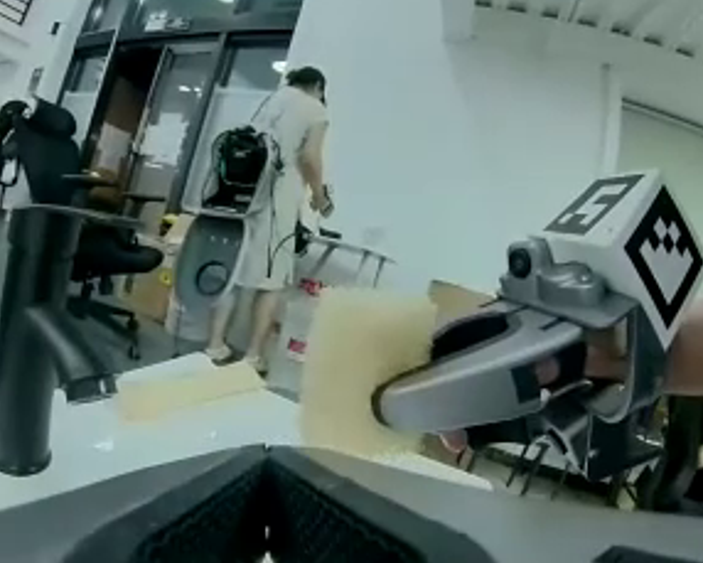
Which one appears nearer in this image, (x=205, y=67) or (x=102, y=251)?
(x=102, y=251)

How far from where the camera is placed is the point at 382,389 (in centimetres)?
17.8

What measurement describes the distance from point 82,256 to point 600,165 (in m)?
2.967

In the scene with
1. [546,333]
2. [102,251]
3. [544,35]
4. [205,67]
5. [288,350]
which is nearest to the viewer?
[546,333]

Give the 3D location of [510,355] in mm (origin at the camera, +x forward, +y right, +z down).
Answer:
(167, 73, 33)

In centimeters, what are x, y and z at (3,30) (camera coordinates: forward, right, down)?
(316.5, -480.2, -370.9)

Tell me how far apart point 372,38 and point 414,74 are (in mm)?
456

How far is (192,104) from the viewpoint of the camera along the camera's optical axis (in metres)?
3.277

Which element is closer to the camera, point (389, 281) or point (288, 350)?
point (288, 350)

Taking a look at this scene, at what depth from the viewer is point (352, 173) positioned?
2566 millimetres

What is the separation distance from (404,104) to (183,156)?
7.073 ft

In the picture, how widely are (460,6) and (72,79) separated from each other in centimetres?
479.7

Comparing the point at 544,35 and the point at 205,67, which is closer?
the point at 544,35

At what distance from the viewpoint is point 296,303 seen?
1.784m

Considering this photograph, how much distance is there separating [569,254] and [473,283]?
91.62 inches

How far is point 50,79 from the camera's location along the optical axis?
135.54 inches

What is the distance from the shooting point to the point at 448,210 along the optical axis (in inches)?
96.45

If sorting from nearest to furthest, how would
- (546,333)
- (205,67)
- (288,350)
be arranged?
(546,333) < (288,350) < (205,67)

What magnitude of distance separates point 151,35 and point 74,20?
1.624m

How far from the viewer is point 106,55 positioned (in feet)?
11.468

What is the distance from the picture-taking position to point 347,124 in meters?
2.567

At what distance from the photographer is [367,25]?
2518 millimetres

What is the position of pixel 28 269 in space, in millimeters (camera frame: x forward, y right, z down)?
(155, -176, -6)
